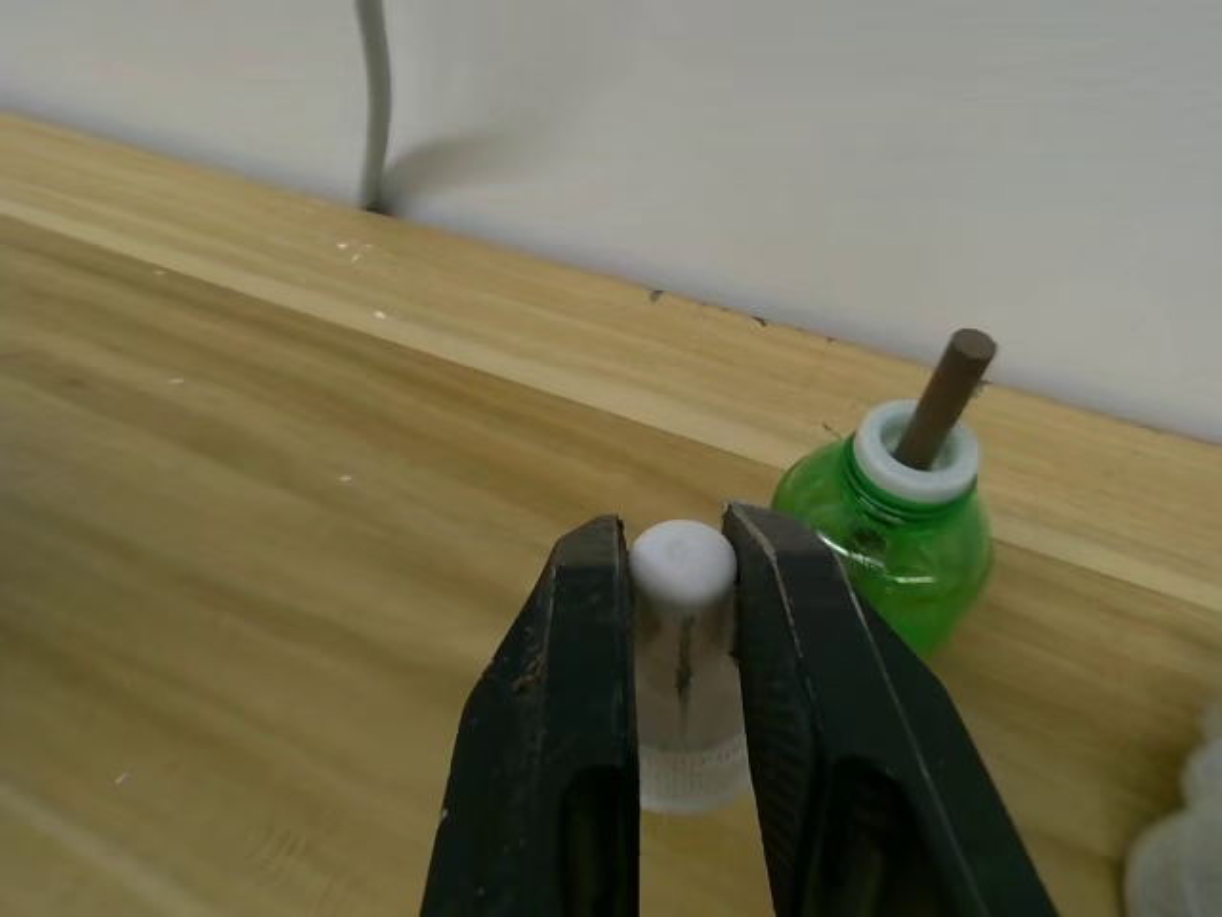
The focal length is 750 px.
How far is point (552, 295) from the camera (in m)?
0.232
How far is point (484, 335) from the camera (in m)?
0.220
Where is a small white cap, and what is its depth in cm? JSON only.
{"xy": [680, 562], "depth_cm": 8.9}
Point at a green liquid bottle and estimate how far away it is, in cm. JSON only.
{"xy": [905, 530], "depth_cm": 12.6}
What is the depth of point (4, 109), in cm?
33.0
